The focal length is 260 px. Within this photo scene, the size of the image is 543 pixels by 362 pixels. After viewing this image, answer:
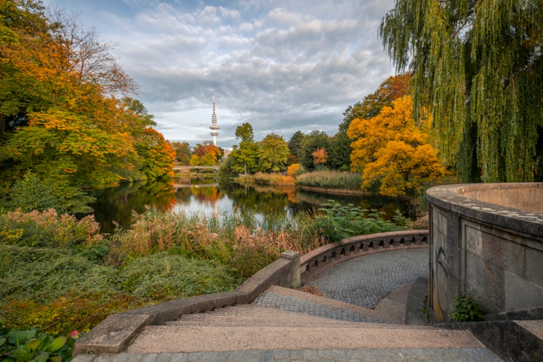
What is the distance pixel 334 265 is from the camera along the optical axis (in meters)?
5.66

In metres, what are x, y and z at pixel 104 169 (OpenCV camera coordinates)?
(-7.87, -0.54, 12.30)

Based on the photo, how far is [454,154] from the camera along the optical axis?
20.3ft

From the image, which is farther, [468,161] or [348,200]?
[348,200]

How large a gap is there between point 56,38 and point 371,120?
55.5ft

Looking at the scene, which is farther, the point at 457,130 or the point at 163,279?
the point at 457,130

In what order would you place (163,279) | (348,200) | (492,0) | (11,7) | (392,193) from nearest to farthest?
(163,279)
(492,0)
(11,7)
(392,193)
(348,200)

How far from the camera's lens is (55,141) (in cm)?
920

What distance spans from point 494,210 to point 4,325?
12.1ft

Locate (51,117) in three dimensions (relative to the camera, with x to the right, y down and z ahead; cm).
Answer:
(-742, -214, 882)

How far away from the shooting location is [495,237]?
5.72 ft

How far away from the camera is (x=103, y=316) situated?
7.36 feet

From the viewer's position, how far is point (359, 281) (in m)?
4.88

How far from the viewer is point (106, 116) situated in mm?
11641

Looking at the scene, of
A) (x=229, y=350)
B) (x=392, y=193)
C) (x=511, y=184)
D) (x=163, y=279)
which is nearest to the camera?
(x=229, y=350)

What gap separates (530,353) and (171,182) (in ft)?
149

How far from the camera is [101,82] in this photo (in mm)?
11500

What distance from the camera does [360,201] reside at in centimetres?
1894

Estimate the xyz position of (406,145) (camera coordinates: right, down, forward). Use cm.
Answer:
(735, -190, 1418)

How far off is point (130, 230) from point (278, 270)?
402 centimetres

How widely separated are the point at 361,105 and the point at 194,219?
26.5 m

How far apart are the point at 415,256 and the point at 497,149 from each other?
2830mm
